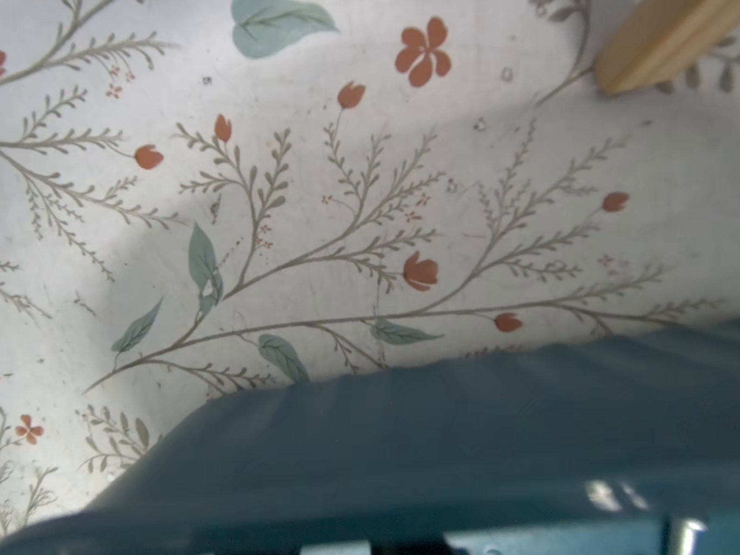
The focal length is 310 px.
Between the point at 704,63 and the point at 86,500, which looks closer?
the point at 704,63

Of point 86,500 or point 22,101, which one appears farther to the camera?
point 86,500

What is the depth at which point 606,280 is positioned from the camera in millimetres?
107

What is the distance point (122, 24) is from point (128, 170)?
45 mm

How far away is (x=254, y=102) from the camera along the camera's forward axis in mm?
101

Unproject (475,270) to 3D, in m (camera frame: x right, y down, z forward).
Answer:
(0.035, -0.002, 0.108)

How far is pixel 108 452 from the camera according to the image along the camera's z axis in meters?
0.118

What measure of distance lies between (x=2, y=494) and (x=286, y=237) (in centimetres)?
16.6

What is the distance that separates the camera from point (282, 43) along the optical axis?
99mm

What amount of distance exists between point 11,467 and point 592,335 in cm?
23.2

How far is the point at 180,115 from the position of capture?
0.332 feet

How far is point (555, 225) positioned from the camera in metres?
0.107

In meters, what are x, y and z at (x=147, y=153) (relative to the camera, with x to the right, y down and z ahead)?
(-0.079, -0.041, 0.103)

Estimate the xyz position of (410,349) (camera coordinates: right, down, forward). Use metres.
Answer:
(0.014, 0.024, 0.111)

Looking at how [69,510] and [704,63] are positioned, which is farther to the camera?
[69,510]

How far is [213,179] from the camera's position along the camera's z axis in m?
0.104

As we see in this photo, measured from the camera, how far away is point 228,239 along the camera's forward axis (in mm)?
107

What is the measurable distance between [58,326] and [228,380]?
0.071m

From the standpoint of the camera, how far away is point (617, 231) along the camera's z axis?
0.106 metres

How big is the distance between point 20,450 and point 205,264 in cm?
11.4

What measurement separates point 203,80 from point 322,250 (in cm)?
6.7
